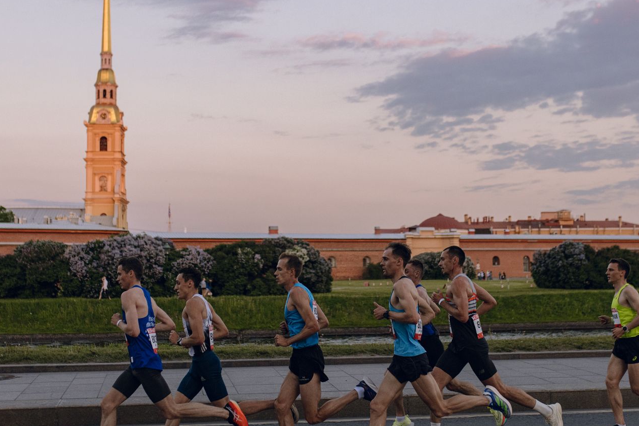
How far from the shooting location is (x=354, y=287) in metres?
50.3

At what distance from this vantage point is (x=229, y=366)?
568 inches

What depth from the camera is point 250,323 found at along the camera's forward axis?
1171 inches

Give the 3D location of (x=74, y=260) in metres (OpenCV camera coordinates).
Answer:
(-11.04, 2.16, 35.51)

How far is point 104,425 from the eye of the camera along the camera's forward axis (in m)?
7.17

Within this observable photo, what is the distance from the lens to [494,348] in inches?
645

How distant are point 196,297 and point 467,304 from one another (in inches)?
114

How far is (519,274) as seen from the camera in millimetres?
67044

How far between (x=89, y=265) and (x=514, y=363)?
82.0ft

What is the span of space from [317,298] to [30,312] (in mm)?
10964

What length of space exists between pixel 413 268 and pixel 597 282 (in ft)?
132

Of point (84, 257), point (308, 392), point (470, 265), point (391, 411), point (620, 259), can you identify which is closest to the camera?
point (308, 392)

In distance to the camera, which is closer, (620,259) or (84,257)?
(620,259)

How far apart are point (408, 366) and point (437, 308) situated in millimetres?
1851

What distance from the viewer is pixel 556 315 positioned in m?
33.2

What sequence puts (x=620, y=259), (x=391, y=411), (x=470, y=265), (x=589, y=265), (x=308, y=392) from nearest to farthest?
(x=308, y=392) → (x=620, y=259) → (x=391, y=411) → (x=589, y=265) → (x=470, y=265)

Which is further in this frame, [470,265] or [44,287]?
[470,265]

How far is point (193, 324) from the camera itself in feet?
23.8

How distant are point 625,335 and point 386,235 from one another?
64992 mm

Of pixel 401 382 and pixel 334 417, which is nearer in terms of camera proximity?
pixel 401 382

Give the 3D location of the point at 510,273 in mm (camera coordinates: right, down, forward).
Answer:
(16156, 5134, 66975)

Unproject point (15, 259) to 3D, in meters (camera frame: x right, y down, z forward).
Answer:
(-14.17, 2.19, 36.74)

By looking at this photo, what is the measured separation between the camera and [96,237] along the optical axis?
174 ft
